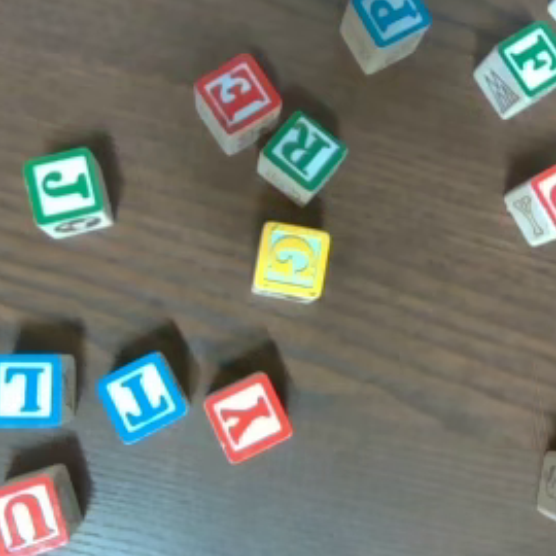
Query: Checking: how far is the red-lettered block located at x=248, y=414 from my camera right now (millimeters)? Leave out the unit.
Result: 286
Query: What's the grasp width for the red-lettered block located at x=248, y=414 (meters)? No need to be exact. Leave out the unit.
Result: 0.03
